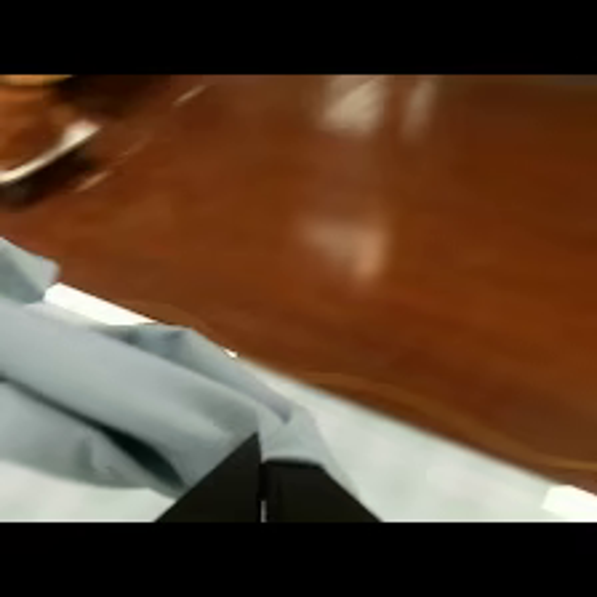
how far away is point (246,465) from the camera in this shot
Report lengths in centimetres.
about 16.5 cm
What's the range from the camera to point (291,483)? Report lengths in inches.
about 6.2 in
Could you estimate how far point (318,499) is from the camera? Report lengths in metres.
about 0.145 m
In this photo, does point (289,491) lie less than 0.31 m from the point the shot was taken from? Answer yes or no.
yes
